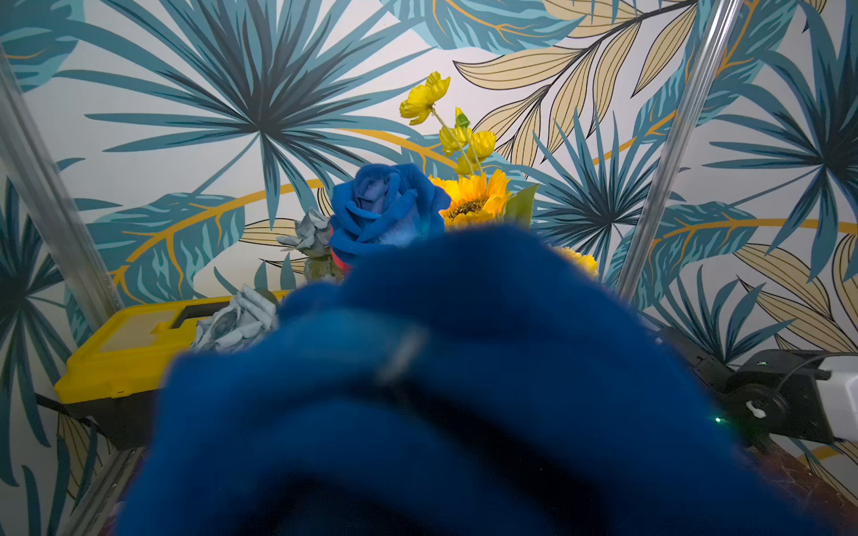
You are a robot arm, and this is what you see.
Query: From the wrist cam's point of view, where is the ruffled yellow pompom flower at (427, 94) relative to the gripper's aim, horizontally and vertically? (in cm)
Result: Left: 0.1 centimeters / up: 9.9 centimeters.
Query: How far past the fingertips, in the pointing direction, is the ruffled yellow pompom flower at (427, 94)? (in cm)
Result: Roughly 34.5 centimeters.
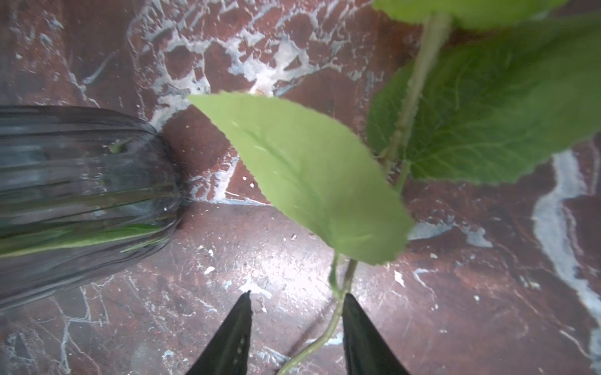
Query: How far past the fingertips, in the pointing direction, is the leafy green stem at (351, 267)? (in cm)
Result: Roughly 3.2 centimeters.
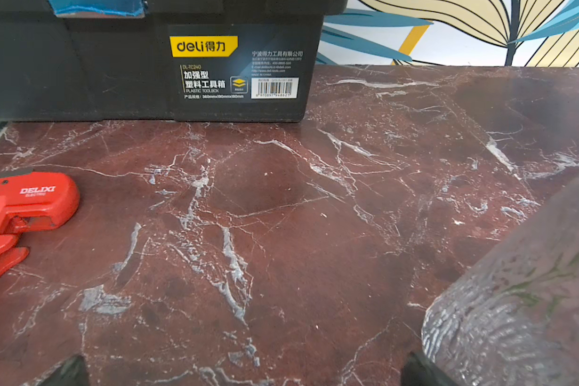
Query: How far past the fingertips, in the pointing direction, is the red wrench? (in cm)
Result: Roughly 12.8 centimeters.
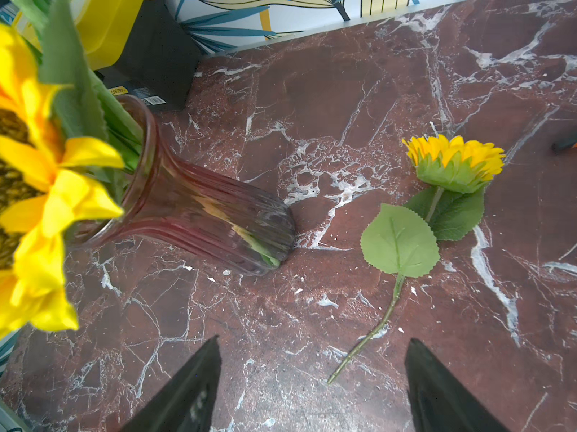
Query: How far past the fingertips, in the pointing direction, is the ribbed reddish vase? (in cm)
Result: Roughly 10.8 centimeters.
